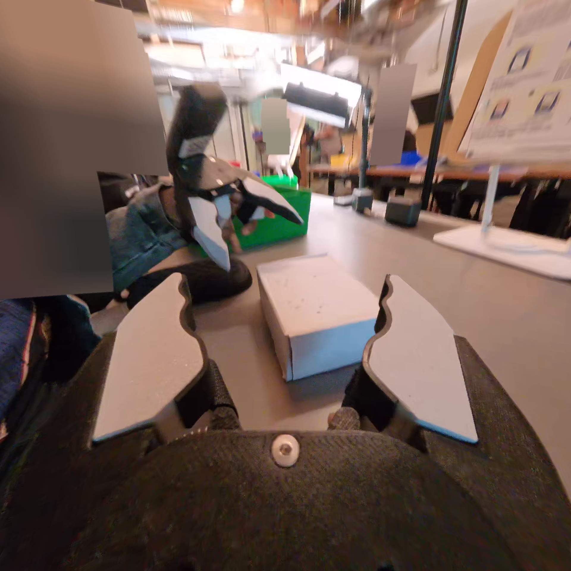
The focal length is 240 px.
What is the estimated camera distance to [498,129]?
1.350 ft

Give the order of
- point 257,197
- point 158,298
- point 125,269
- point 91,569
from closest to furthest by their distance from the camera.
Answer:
point 91,569 → point 158,298 → point 257,197 → point 125,269

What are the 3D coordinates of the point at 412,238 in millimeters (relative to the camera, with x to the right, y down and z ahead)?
(280, -103, 527)

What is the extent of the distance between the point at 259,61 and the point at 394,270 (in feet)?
21.106

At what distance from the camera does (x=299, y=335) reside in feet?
0.644

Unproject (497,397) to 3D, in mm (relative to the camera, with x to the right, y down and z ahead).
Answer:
(57, 30, 65)

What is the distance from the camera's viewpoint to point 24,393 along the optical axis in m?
0.207

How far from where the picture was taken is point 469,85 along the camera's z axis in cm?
45.5

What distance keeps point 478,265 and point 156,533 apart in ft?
1.649

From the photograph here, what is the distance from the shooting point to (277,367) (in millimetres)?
237

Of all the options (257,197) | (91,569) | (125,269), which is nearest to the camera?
(91,569)

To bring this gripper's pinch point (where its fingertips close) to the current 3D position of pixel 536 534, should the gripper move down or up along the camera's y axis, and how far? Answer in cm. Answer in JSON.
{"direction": "down", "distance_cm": 5.3}

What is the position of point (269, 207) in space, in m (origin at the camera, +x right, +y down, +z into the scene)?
(-0.020, -0.103, 0.314)

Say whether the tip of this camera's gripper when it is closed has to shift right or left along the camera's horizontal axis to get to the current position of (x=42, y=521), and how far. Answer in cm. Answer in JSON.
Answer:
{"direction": "left", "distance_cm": 4.4}

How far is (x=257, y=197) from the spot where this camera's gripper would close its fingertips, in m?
0.194

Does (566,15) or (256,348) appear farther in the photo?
(566,15)

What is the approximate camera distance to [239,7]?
12.113ft

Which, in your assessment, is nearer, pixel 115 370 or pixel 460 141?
pixel 115 370

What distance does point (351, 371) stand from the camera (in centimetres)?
22.7

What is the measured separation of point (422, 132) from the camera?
5.947 ft

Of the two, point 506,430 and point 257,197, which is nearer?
point 506,430

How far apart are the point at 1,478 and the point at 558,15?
818 mm

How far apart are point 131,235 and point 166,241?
0.042m

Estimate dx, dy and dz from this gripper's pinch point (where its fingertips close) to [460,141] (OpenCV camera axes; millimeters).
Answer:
(343, -273, 323)

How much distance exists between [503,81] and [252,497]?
0.649 meters

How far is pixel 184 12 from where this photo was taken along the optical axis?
3.401m

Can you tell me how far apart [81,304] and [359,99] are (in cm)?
100.0
